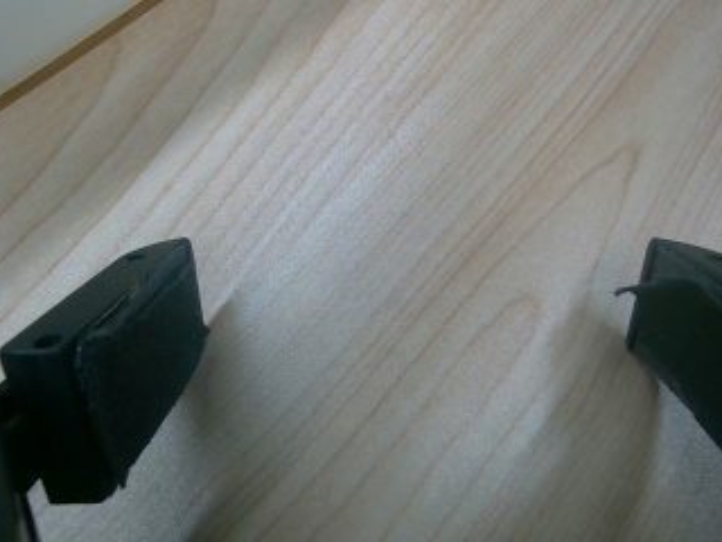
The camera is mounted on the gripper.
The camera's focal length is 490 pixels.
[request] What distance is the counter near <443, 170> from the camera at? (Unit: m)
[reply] The counter near <443, 170> sits about 0.115 metres away.
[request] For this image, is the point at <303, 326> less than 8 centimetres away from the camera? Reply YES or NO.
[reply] NO
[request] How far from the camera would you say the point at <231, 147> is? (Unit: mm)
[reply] 119 millimetres, roughly.
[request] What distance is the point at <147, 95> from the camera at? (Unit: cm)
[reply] 12.7 centimetres, roughly.
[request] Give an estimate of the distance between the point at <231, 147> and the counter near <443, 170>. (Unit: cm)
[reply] approx 5.1 centimetres
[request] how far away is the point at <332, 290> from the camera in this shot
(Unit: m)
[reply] The point at <332, 290> sits about 0.104 metres away.
